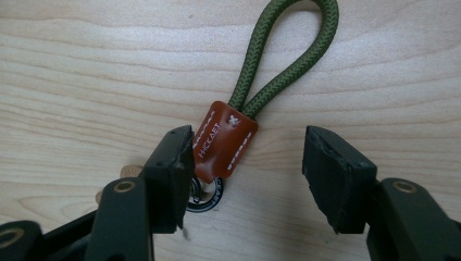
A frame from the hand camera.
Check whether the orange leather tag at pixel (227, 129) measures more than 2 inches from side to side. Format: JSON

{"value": false}

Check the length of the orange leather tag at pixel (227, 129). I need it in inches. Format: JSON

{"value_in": 1.5}

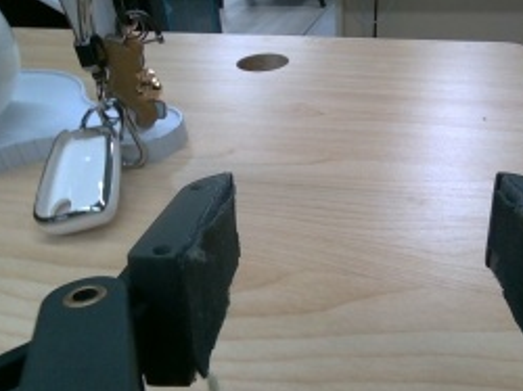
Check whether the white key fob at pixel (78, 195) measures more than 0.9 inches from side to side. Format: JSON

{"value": true}

